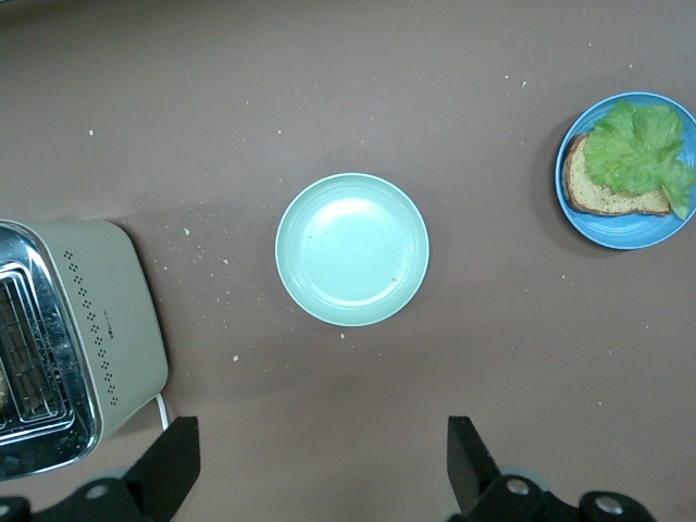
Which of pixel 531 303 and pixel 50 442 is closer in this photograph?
pixel 50 442

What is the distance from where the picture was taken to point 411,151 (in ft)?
1.80

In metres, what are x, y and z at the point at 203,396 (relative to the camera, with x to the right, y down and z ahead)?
(-0.205, 0.182, 0.584)

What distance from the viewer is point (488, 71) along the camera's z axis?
540mm

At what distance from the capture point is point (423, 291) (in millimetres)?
570

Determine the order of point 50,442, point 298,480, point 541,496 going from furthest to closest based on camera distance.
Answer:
point 298,480
point 50,442
point 541,496

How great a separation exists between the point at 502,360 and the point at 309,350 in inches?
10.54

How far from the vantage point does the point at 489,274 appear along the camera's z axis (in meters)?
0.57

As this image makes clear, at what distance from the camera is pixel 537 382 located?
585 mm

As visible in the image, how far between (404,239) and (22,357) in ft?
1.40

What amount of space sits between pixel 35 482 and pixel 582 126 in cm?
89.2

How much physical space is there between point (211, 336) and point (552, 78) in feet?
1.86

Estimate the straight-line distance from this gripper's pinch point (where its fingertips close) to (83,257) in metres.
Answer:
0.39

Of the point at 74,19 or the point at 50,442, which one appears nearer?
the point at 50,442

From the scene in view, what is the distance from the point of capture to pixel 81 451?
1.327ft

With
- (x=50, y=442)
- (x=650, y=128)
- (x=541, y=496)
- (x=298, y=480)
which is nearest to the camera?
(x=541, y=496)

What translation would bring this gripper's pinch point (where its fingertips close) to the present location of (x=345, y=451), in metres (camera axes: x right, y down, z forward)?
(0.002, 0.201, 0.430)

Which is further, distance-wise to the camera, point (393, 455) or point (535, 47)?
point (393, 455)

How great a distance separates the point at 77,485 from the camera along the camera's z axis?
23.38 inches

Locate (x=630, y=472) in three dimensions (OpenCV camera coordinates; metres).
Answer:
(0.401, 0.298, 0.601)

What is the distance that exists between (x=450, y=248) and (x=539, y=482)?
1.193 feet

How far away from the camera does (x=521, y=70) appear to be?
0.54 meters

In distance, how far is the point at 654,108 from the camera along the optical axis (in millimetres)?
520

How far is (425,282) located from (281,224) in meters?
0.21

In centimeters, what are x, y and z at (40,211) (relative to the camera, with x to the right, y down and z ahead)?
(-41.2, -7.2, 55.3)

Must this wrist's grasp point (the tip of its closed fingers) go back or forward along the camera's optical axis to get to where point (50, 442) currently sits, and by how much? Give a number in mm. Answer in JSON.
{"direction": "forward", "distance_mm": 236}

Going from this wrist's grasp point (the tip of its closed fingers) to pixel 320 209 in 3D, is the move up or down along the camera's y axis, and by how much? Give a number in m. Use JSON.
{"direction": "up", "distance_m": 0.135}
